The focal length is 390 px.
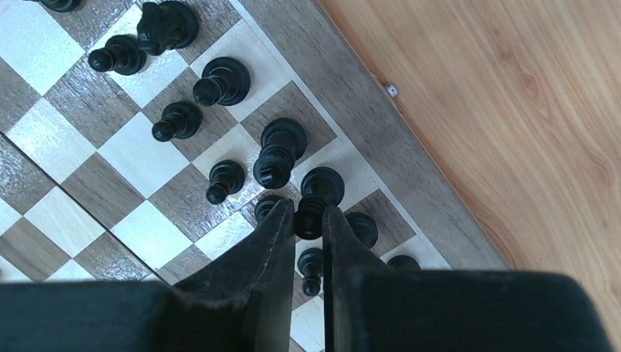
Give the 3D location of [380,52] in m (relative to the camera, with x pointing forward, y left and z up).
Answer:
(0.177, -0.032, 0.057)

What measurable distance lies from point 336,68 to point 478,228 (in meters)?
0.100

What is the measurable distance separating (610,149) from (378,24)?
0.431 feet

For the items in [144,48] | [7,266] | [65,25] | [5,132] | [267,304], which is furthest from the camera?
[7,266]

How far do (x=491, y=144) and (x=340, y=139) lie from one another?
0.262ft

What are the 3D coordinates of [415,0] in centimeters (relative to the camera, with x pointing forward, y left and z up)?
(16.7, -4.6, 7.7)

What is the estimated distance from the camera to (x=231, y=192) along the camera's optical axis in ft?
0.571

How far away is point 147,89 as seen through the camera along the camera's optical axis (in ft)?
0.543

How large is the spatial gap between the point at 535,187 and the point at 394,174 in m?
0.083

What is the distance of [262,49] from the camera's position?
156 millimetres

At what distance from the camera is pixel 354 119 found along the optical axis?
165 millimetres

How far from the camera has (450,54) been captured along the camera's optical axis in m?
0.175

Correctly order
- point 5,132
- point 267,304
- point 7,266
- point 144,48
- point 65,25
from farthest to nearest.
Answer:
point 7,266
point 5,132
point 65,25
point 144,48
point 267,304

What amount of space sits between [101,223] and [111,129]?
5.0 centimetres

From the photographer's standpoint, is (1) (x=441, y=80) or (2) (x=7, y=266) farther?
(2) (x=7, y=266)

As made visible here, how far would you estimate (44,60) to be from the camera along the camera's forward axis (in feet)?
0.536

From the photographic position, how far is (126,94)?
0.167 m

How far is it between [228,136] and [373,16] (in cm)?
8.3

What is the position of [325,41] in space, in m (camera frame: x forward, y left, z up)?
(0.153, -0.006, 0.053)

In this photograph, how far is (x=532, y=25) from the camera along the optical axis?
167 mm

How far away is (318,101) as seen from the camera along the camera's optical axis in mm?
163

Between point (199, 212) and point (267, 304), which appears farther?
point (199, 212)
